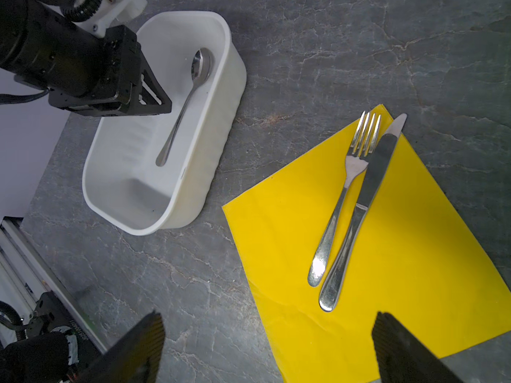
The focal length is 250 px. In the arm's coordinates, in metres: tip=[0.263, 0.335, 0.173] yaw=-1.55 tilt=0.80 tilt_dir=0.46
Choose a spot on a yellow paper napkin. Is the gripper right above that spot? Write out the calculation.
Yellow paper napkin: at (421, 271)
Where the gripper would land: (331, 281)
Error right in the picture ≈ 0.074 m
Error up in the picture ≈ 0.010 m
Picture right, in the arm's axes = (cos(yaw), sin(yaw)) = (cos(-1.55), sin(-1.55)) = (0.021, -1.000)
Picture up, in the arm's axes = (-sin(yaw), cos(yaw)) = (1.000, 0.021)
Move = error right * picture right + error up * picture up = 0.074 * (0.021, -1.000) + 0.010 * (1.000, 0.021) = (0.012, -0.074) m
New position = tip + move = (0.263, 0.335) + (0.012, -0.074) = (0.275, 0.261) m
Distance to move = sqrt(0.012^2 + (-0.074)^2) = 0.075 m
Lined up (within 0.02 m)? 0.075 >= 0.02, so no
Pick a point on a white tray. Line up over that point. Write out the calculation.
White tray: at (147, 198)
Where the gripper would land: (331, 281)
Error right in the picture ≈ -0.248 m
Error up in the picture ≈ 0.095 m
Picture right, in the arm's axes = (cos(yaw), sin(yaw)) = (cos(-1.55), sin(-1.55)) = (0.021, -1.000)
Picture up, in the arm's axes = (-sin(yaw), cos(yaw)) = (1.000, 0.021)
Move = error right * picture right + error up * picture up = -0.248 * (0.021, -1.000) + 0.095 * (1.000, 0.021) = (0.090, 0.250) m
New position = tip + move = (0.263, 0.335) + (0.090, 0.250) = (0.353, 0.585) m
Distance to move = sqrt(0.090^2 + 0.250^2) = 0.266 m
Already lined up (within 0.02 m)? 0.266 >= 0.02, so no
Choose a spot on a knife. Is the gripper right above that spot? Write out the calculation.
Knife: at (385, 149)
Where the gripper would land: (331, 281)
Error right in the picture ≈ 0.057 m
Error up in the picture ≈ 0.115 m
Picture right, in the arm's axes = (cos(yaw), sin(yaw)) = (cos(-1.55), sin(-1.55)) = (0.021, -1.000)
Picture up, in the arm's axes = (-sin(yaw), cos(yaw)) = (1.000, 0.021)
Move = error right * picture right + error up * picture up = 0.057 * (0.021, -1.000) + 0.115 * (1.000, 0.021) = (0.116, -0.055) m
New position = tip + move = (0.263, 0.335) + (0.116, -0.055) = (0.379, 0.280) m
Distance to move = sqrt(0.116^2 + (-0.055)^2) = 0.128 m
Lined up (within 0.02 m)? 0.128 >= 0.02, so no
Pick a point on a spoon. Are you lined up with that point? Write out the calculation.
Spoon: at (203, 60)
Where the gripper would land: (331, 281)
Error right in the picture ≈ -0.151 m
Error up in the picture ≈ 0.261 m
Picture right, in the arm's axes = (cos(yaw), sin(yaw)) = (cos(-1.55), sin(-1.55)) = (0.021, -1.000)
Picture up, in the arm's axes = (-sin(yaw), cos(yaw)) = (1.000, 0.021)
Move = error right * picture right + error up * picture up = -0.151 * (0.021, -1.000) + 0.261 * (1.000, 0.021) = (0.258, 0.156) m
New position = tip + move = (0.263, 0.335) + (0.258, 0.156) = (0.521, 0.491) m
Distance to move = sqrt(0.258^2 + 0.156^2) = 0.301 m
Lined up (within 0.02 m)? 0.301 >= 0.02, so no
